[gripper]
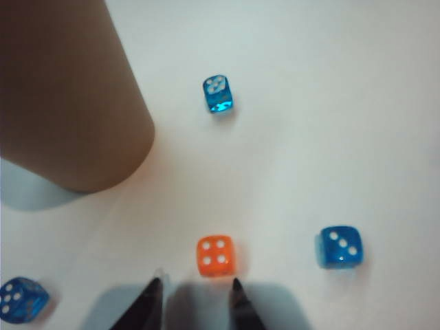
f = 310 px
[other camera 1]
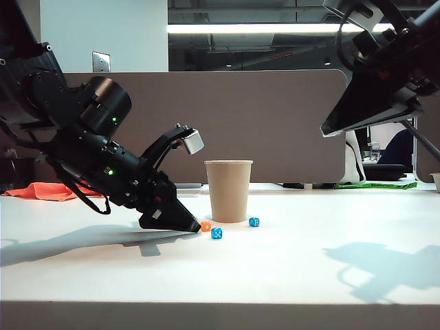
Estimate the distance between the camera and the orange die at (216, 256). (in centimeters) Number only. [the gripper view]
10

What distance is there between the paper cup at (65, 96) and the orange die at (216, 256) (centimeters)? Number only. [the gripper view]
7

